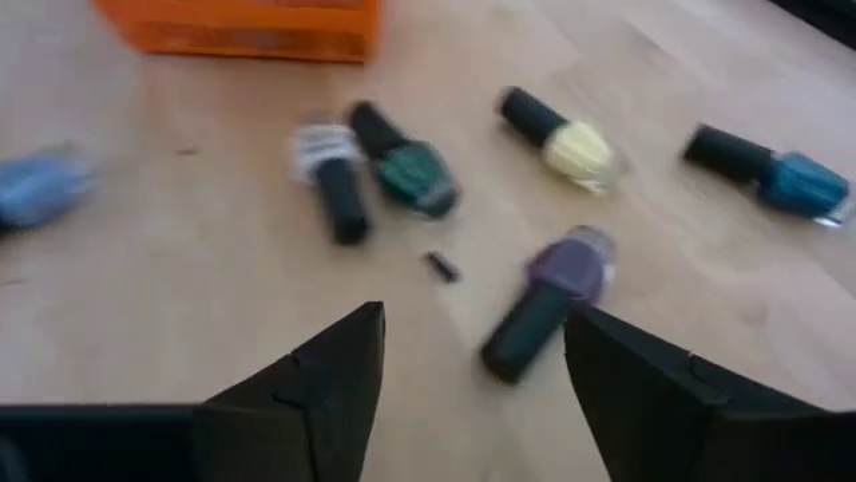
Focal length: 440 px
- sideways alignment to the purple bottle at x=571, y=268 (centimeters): 3 to the right
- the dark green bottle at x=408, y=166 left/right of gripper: left
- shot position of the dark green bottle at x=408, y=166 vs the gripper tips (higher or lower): higher
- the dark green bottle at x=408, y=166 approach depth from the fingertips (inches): 3
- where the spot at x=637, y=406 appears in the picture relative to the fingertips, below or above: below
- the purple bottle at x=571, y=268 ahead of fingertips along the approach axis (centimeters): 3
